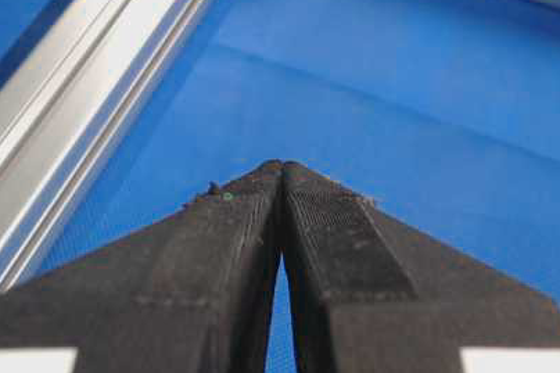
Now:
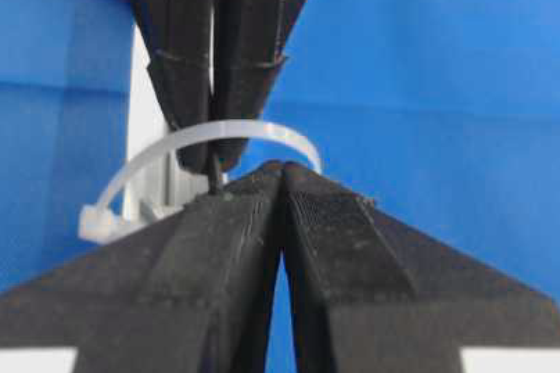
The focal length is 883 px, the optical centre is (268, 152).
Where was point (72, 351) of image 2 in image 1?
on the gripper
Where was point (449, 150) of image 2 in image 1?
out of view
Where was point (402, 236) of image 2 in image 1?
on the gripper
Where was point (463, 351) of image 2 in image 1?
on the gripper
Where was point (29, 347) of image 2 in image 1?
on the gripper
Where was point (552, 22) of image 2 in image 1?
out of view
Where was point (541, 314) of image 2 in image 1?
on the gripper
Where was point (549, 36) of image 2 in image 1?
out of view
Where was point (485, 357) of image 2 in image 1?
on the gripper
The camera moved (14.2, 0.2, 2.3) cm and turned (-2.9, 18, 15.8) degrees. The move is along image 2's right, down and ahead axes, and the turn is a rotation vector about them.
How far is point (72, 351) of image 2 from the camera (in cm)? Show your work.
In image 1: it moves with the camera, so can't triangulate
Depth by eye ≈ 6.7 cm
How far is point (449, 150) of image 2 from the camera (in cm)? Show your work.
In image 1: out of view, so can't triangulate
Depth by eye ≈ 31.0 cm
